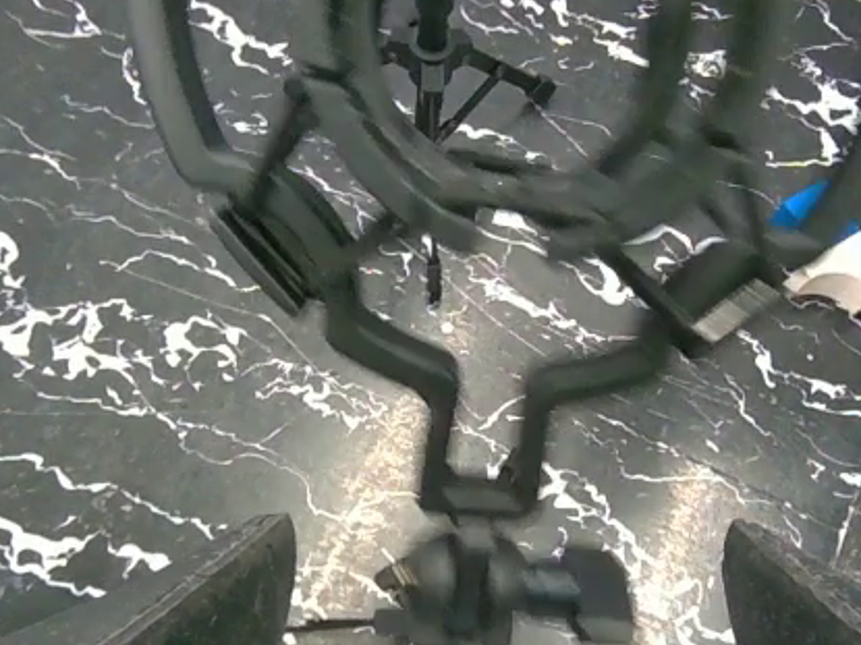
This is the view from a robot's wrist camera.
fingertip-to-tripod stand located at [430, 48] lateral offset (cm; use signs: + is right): -4
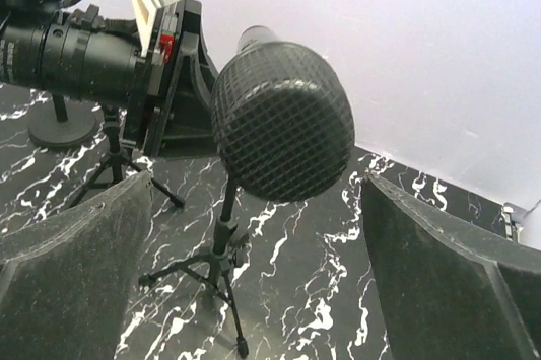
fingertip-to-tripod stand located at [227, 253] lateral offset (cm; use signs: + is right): -3
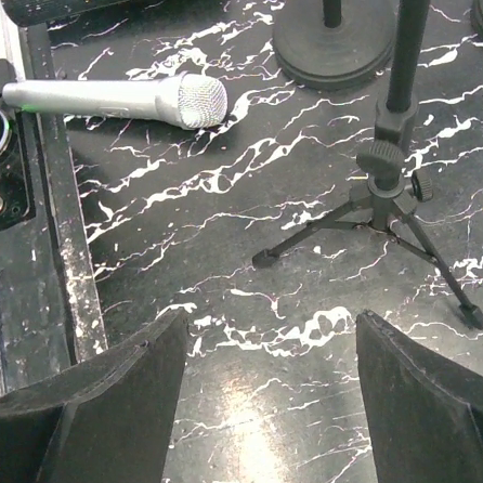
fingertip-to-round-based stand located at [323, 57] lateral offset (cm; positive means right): 4
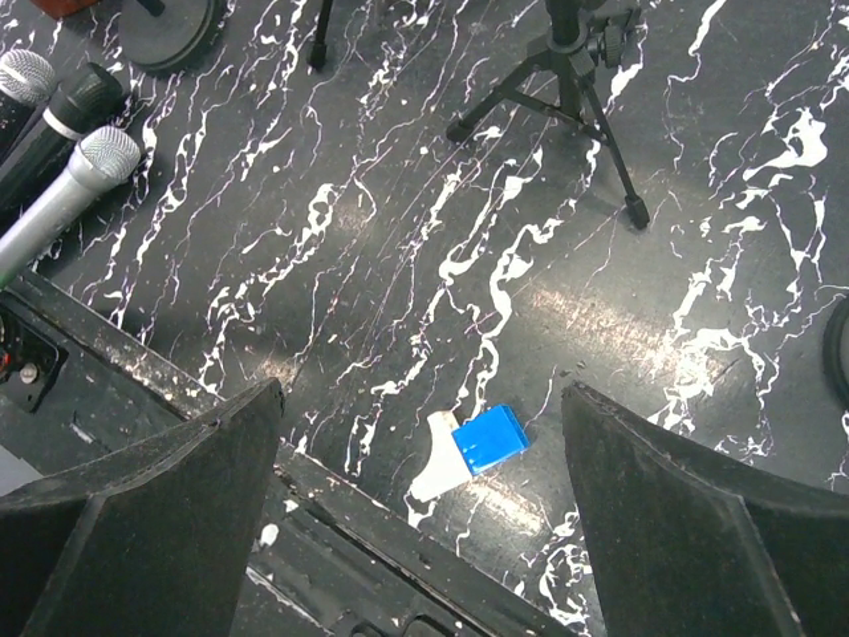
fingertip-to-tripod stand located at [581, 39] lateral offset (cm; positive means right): 9
